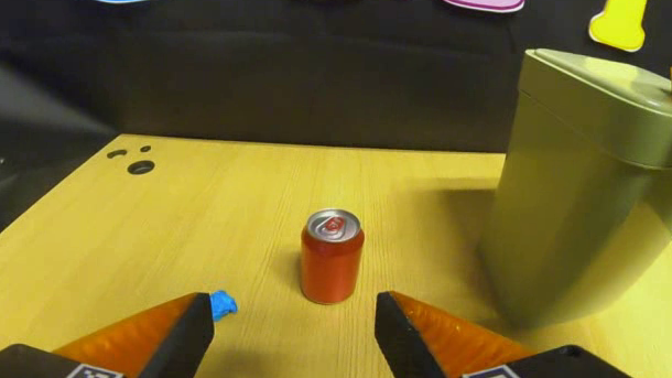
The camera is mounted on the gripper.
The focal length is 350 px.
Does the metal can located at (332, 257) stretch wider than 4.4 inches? No.
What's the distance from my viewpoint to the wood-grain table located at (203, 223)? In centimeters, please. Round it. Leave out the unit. 49
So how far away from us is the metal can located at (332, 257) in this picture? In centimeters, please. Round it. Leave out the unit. 32
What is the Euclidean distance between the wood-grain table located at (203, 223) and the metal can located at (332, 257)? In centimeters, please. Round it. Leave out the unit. 24
